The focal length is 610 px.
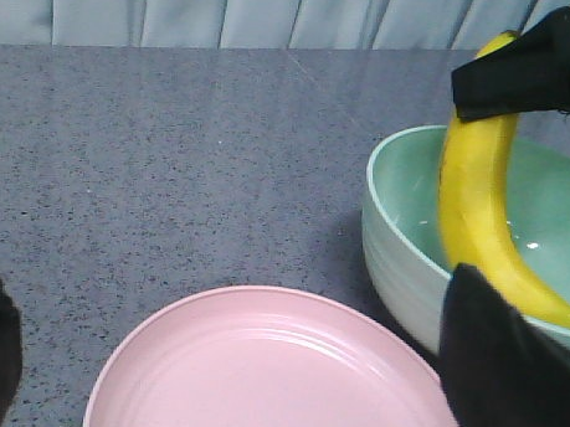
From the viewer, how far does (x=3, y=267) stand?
373mm

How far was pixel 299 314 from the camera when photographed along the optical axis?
373mm

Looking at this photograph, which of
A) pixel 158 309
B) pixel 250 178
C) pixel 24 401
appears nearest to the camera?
pixel 24 401

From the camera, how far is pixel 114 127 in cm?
52.9

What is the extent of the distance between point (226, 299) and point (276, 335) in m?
0.037

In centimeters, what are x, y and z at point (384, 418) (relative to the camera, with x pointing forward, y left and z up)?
(34.3, -5.4, -11.2)

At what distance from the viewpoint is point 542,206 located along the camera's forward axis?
45.5cm

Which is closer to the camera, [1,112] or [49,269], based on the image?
[49,269]

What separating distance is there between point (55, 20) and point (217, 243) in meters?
0.335

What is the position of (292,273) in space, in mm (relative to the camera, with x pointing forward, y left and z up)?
(428, -5, -42)

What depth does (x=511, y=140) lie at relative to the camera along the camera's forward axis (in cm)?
38.8

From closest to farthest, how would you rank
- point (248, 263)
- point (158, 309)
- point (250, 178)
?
point (158, 309)
point (248, 263)
point (250, 178)

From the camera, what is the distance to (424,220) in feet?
1.491

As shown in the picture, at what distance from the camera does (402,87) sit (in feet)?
2.416

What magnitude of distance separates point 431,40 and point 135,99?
1.511 feet

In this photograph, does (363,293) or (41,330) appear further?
(363,293)

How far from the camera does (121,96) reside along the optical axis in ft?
1.883

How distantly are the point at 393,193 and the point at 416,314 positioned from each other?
0.376 ft

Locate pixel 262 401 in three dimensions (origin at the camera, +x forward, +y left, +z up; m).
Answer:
(0.335, 0.012, -0.102)

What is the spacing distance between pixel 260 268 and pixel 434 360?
0.127m

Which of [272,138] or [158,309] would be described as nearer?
[158,309]

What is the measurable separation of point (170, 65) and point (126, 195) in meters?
0.244

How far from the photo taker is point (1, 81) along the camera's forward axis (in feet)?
1.793
